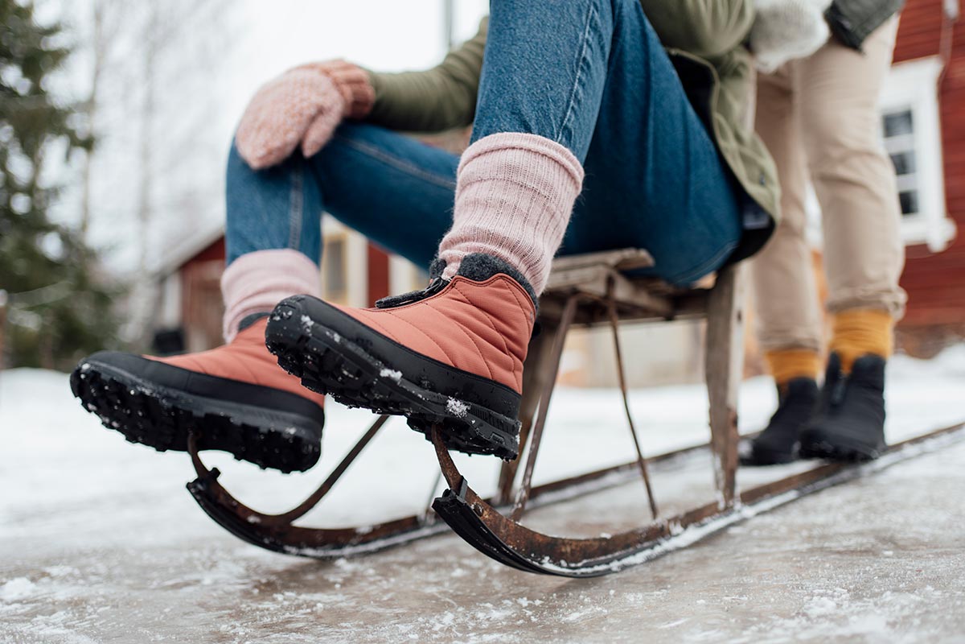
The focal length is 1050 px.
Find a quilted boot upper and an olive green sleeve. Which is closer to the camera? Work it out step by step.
Quilted boot upper: at (463, 325), depth ~ 95.6 cm
Olive green sleeve: at (431, 92), depth ~ 144.7 cm
Comparison: 95.6 < 144.7
Closer to the camera: quilted boot upper
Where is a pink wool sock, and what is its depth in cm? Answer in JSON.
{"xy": [512, 204], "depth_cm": 100.0}
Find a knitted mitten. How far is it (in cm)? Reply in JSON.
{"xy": [302, 111], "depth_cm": 123.6}
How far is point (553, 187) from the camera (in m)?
1.02
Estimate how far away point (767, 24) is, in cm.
132.1
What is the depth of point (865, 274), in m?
1.65
